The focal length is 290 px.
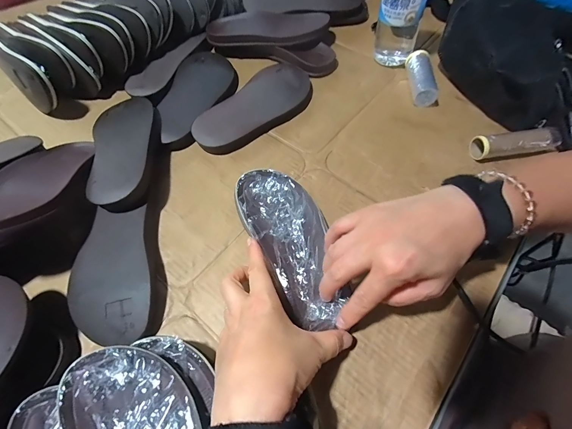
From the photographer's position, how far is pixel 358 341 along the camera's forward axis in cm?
29.2

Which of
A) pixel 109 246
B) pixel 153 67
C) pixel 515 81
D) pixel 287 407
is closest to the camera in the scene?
pixel 287 407

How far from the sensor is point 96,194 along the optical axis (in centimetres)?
32.9

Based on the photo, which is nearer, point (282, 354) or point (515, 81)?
point (282, 354)

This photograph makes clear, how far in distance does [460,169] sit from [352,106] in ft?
0.595

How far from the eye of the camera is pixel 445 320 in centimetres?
29.9

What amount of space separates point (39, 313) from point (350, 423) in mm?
330

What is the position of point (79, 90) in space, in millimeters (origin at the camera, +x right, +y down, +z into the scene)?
(-326, -196, 464)

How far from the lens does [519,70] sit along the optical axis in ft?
1.169

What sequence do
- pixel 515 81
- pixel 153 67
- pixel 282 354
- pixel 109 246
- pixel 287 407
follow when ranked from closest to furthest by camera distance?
pixel 287 407
pixel 282 354
pixel 109 246
pixel 515 81
pixel 153 67

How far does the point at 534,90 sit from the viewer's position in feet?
1.207

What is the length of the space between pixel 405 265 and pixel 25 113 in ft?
1.929

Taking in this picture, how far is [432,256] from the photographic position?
0.723ft

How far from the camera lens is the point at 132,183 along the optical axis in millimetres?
332

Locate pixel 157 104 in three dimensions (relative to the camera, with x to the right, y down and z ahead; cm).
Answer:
(-19.4, -16.6, 44.2)

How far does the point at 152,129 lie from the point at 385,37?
1.289 ft

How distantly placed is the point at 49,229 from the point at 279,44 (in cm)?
42.2

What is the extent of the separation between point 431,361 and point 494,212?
0.152 m

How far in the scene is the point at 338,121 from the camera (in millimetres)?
442

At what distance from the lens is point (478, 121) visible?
432mm

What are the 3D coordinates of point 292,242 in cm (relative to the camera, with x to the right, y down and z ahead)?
(0.7, 3.1, 32.3)

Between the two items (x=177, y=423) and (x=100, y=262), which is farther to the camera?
(x=100, y=262)

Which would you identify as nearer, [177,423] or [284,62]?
[177,423]
